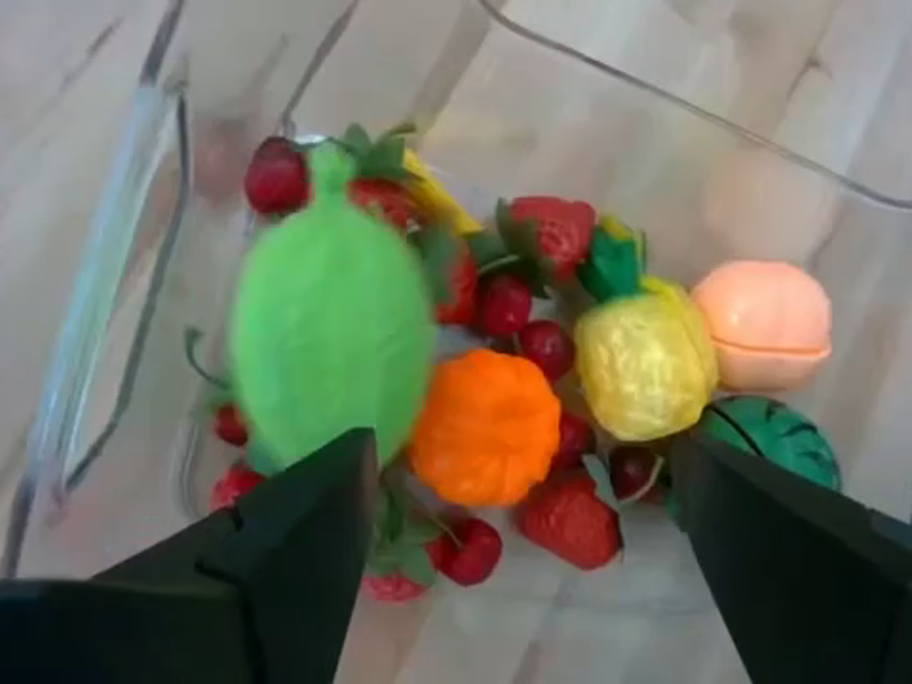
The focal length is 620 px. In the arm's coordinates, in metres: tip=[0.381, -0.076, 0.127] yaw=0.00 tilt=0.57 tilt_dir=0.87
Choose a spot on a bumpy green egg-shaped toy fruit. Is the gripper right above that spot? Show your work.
Bumpy green egg-shaped toy fruit: pixel (335, 331)
Spot straight below the gripper: (374, 427)
Error right in the image ≈ -0.027 m
Error up in the image ≈ 0.025 m
Image right, in the arm's axes = (cos(yaw), sin(yaw)) = (cos(0.00), sin(0.00)) = (1.000, 0.000)
Image up, in the arm's axes = (-sin(yaw), cos(yaw)) = (0.000, 1.000)
Move = error right × image right + error up × image up = -0.027 × (1.000, 0.000) + 0.025 × (0.000, 1.000) = (-0.027, 0.025) m
New position = tip + move = (0.381, -0.076) + (-0.027, 0.025) = (0.354, -0.051) m
Length of the move = √((-0.027)² + 0.025²) = 0.037 m
Lined up (within 0.02 m)? 0.037 ≥ 0.02, so no
